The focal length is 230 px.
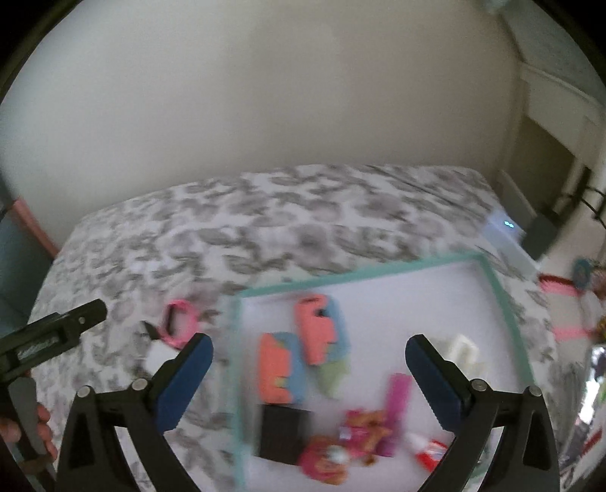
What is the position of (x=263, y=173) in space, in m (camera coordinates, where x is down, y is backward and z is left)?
(-0.185, -0.430, 0.087)

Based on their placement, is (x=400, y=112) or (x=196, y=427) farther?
(x=400, y=112)

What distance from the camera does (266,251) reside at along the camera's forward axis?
1.010 ft

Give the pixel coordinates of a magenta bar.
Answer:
(394,401)

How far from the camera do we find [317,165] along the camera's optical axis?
41.5 cm

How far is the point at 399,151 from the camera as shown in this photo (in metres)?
0.411

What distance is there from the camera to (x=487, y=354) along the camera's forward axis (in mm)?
180

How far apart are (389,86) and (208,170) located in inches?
16.78

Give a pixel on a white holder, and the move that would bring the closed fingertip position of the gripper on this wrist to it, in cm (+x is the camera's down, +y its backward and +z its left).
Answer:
(464,350), offset (4.0, -4.0, -14.3)

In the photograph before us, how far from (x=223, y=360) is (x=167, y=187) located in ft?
1.655

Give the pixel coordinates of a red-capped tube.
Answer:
(430, 452)

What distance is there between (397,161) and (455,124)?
159 millimetres

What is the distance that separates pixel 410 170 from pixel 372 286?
0.868 ft

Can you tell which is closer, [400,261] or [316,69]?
[400,261]

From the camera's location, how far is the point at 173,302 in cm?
26.4

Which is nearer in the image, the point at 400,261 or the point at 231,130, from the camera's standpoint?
the point at 400,261

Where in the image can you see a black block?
[281,435]

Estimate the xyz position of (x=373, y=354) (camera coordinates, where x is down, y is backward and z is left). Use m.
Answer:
(0.085, -0.208, -0.064)

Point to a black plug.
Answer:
(542, 236)

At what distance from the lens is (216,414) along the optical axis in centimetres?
19.3

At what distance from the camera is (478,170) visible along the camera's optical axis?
398 mm

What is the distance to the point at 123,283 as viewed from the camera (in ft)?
1.042
